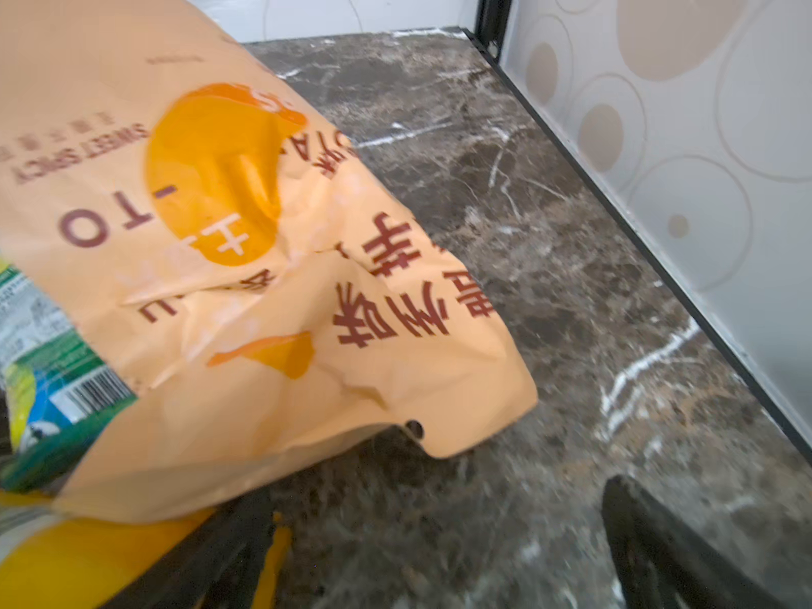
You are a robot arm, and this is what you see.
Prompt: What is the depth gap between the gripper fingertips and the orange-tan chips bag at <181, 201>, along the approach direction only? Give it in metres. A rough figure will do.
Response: Something like 0.07 metres.

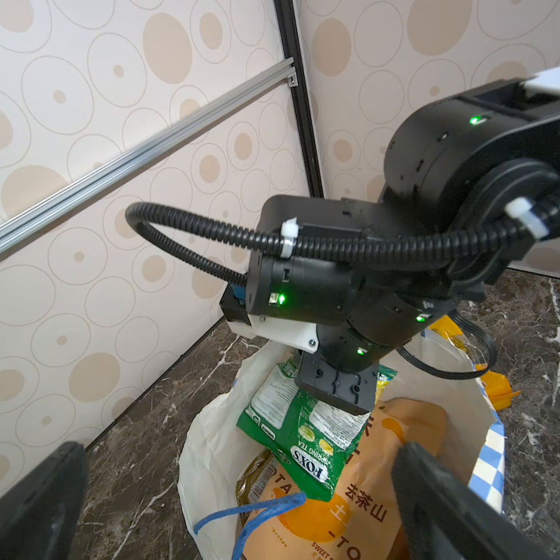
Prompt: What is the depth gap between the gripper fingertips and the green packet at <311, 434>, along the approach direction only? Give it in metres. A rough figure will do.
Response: Something like 0.16 metres.

